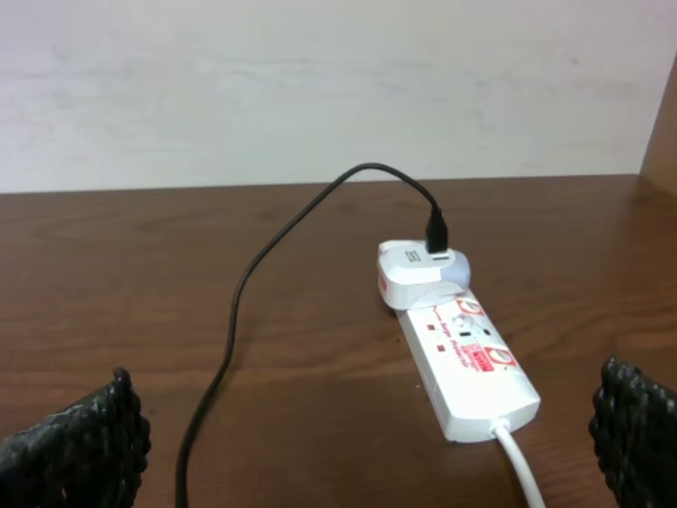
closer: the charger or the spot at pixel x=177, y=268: the charger
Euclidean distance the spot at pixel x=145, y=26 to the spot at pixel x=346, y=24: 22cm
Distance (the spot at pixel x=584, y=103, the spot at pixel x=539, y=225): 22cm
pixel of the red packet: no red packet in this image
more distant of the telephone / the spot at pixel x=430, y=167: not in the image
